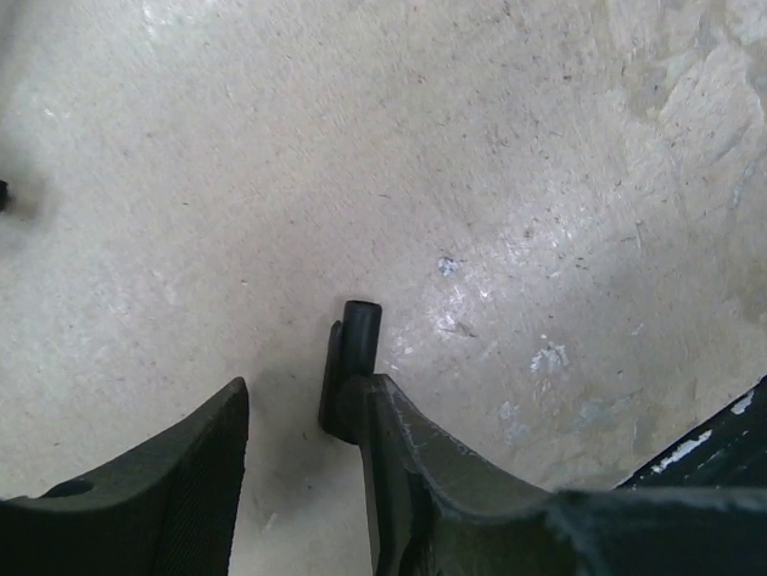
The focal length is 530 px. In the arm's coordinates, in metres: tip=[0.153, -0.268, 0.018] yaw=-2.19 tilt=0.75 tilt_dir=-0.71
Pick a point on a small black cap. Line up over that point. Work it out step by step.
Small black cap: pixel (360, 347)
Going straight down, the gripper lands at: (311, 374)
Error right in the image ≈ 0.014 m
Error up in the image ≈ 0.008 m
Image right, in the arm's axes = (cos(yaw), sin(yaw)) = (cos(-2.19), sin(-2.19)) = (-0.580, -0.814)
Image up, in the arm's axes = (-sin(yaw), cos(yaw)) = (0.814, -0.580)
Move = error right * image right + error up * image up = 0.014 * (-0.580, -0.814) + 0.008 * (0.814, -0.580) = (-0.002, -0.016) m
New position = tip + move = (0.153, -0.268) + (-0.002, -0.016) = (0.151, -0.284) m
Distance to move = sqrt((-0.002)^2 + (-0.016)^2) = 0.016 m
Already lined up (within 0.02 m)? 0.016 < 0.02, so yes
